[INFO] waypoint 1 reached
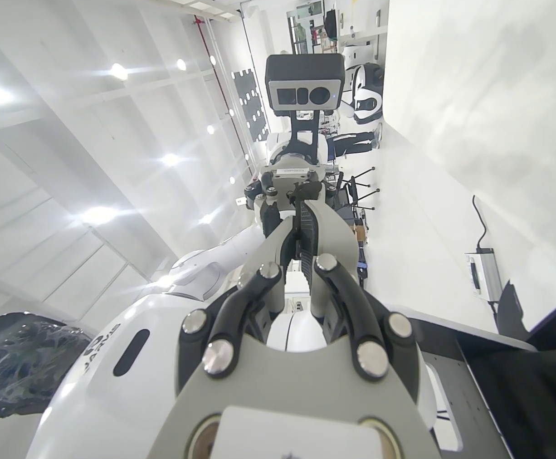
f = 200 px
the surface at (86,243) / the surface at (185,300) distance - 5.0 meters.
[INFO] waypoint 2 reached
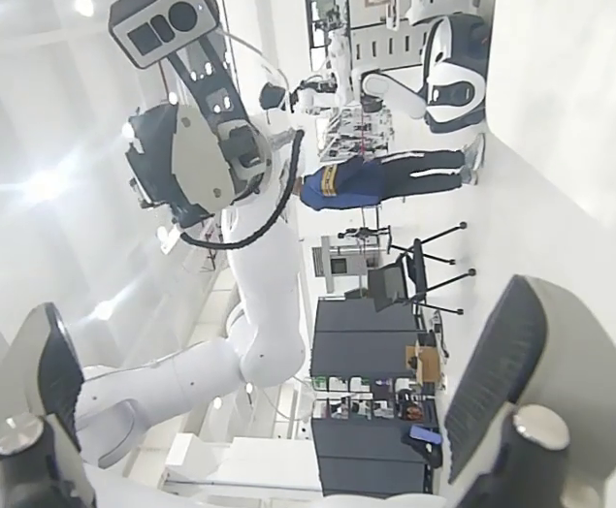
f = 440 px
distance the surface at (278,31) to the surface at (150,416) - 7.3 meters.
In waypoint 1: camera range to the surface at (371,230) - 3.8 meters.
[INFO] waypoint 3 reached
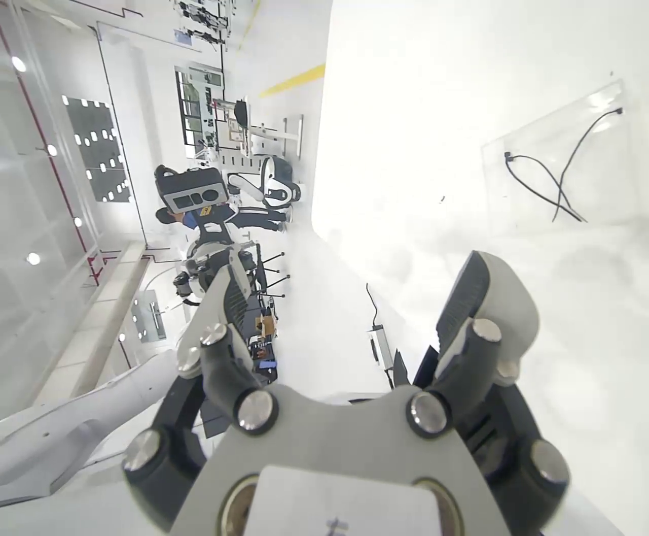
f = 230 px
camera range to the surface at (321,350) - 2.6 meters.
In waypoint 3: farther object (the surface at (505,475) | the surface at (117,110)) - The surface at (117,110).
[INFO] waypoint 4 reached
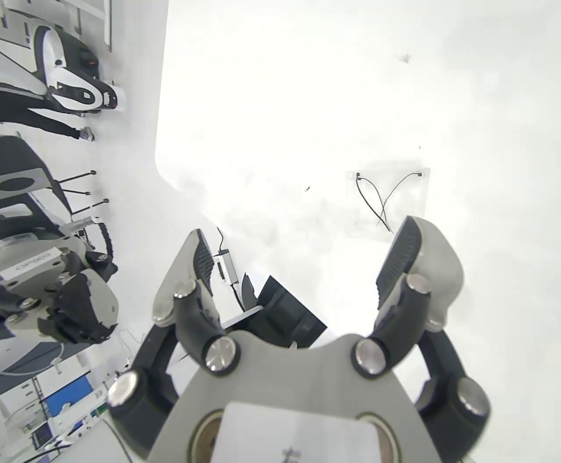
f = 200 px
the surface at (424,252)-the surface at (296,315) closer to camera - The surface at (424,252).
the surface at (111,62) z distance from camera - 1.9 meters.
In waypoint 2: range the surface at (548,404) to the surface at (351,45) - 3.6 meters.
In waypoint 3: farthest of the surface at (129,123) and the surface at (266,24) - The surface at (129,123).
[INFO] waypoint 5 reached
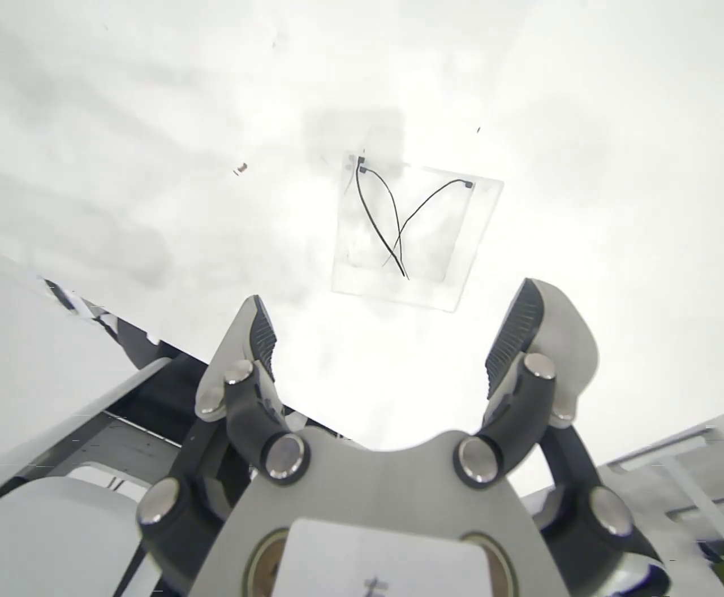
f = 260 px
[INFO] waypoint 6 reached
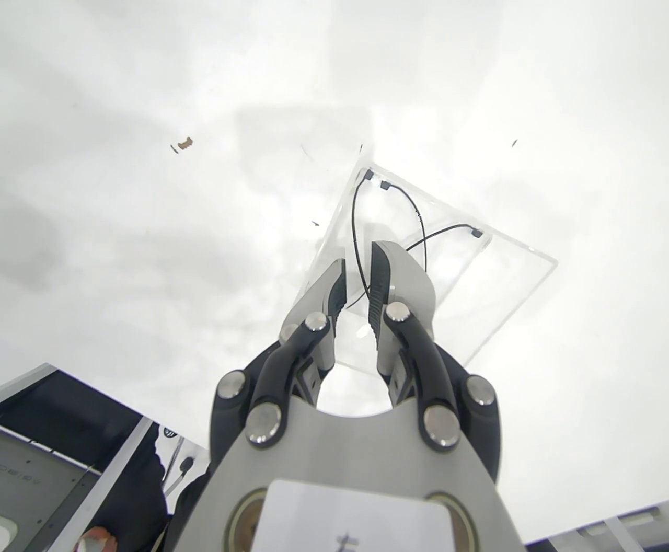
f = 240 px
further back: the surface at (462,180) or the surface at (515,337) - The surface at (515,337).
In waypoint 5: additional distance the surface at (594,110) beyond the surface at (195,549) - 0.1 meters.
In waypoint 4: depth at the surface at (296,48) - 0.3 meters.
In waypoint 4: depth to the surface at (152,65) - 1.6 meters.
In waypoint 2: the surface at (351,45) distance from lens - 3.3 meters.
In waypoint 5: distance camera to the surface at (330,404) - 0.3 meters.
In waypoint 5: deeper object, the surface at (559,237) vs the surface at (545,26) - The surface at (559,237).
